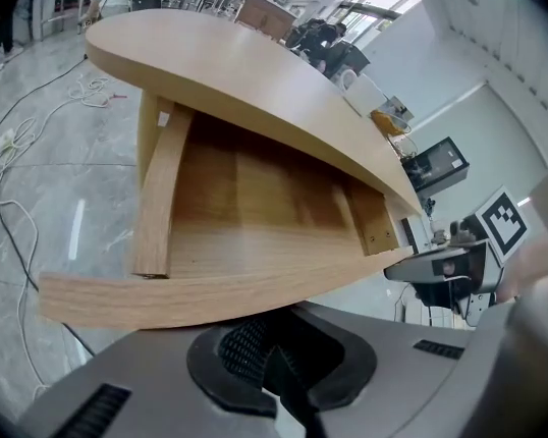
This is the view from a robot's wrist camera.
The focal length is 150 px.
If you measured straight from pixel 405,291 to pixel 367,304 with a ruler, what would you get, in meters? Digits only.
0.941
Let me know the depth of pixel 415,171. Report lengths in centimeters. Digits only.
135.2
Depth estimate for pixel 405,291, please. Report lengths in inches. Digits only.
48.2
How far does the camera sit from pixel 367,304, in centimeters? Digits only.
81.1
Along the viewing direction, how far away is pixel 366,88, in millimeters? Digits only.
292
